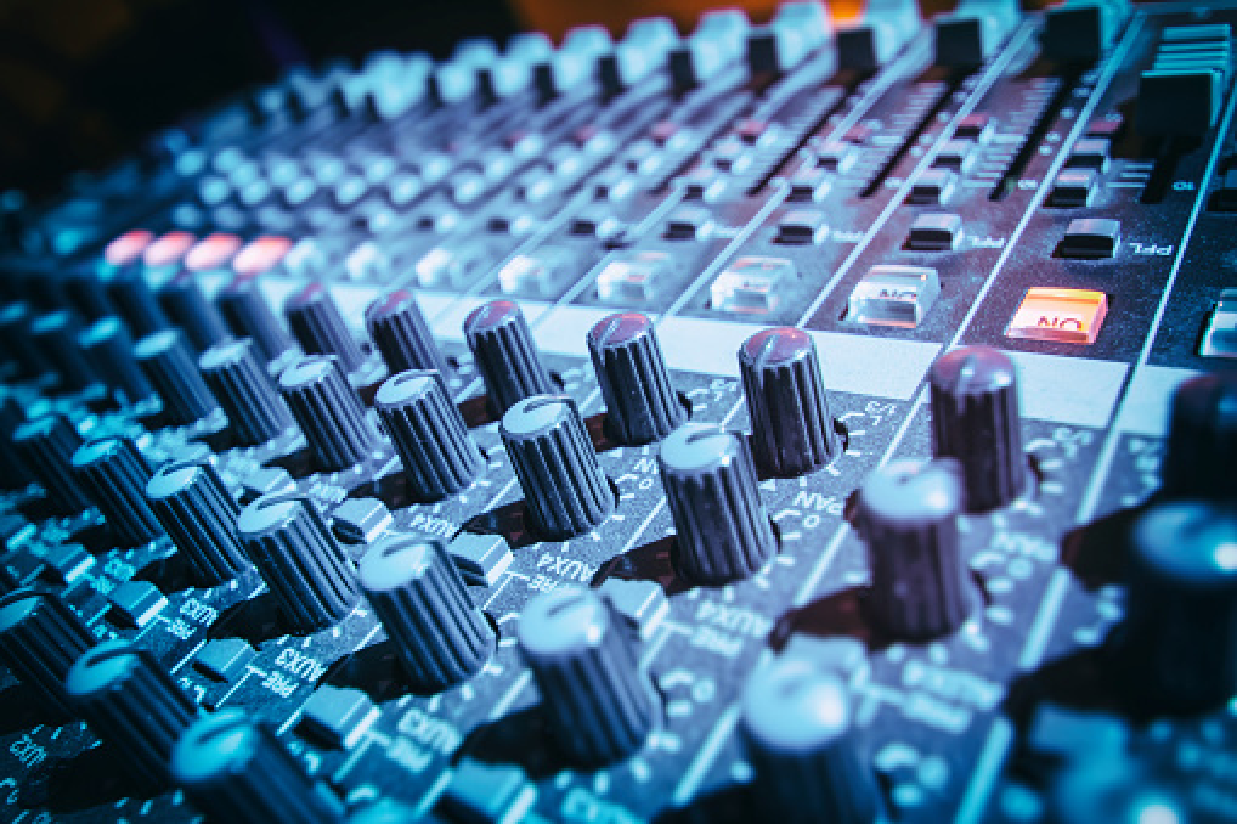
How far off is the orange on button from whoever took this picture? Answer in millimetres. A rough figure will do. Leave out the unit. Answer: 132
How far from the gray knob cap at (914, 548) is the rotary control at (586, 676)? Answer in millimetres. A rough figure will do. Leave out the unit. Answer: 30
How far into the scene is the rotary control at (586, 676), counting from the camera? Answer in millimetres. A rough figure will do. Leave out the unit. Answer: 101
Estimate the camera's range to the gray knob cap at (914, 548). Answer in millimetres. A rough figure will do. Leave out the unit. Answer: 100
